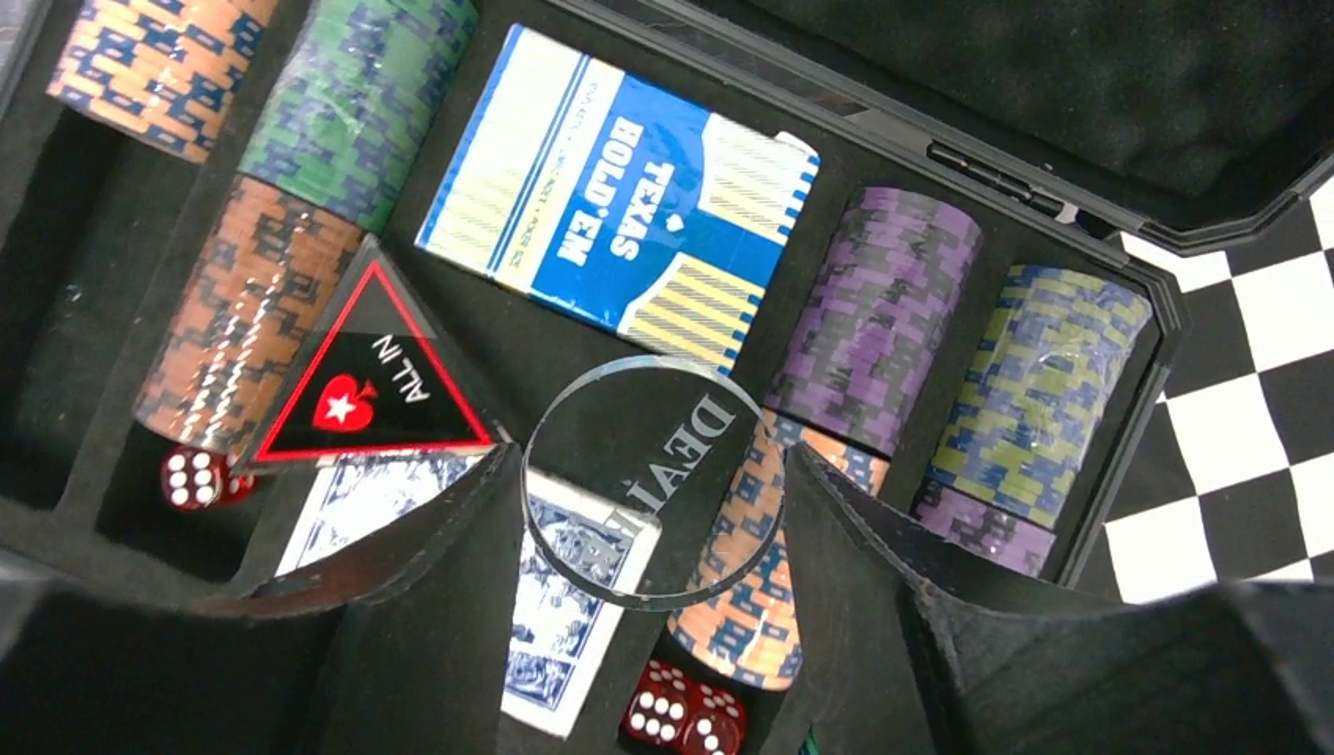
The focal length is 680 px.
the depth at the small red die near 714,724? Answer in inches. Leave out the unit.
7.8
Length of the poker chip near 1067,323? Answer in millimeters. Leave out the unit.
66
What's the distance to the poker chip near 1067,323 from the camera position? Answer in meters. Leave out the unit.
0.180
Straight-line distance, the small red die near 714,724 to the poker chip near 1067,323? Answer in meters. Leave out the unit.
0.150
